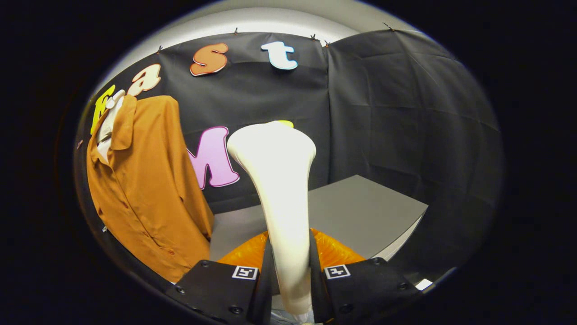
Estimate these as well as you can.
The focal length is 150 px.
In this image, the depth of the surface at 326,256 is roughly 8.7 centimetres.
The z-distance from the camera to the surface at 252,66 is 56.5 centimetres.
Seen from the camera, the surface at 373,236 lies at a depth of 23.5 centimetres.
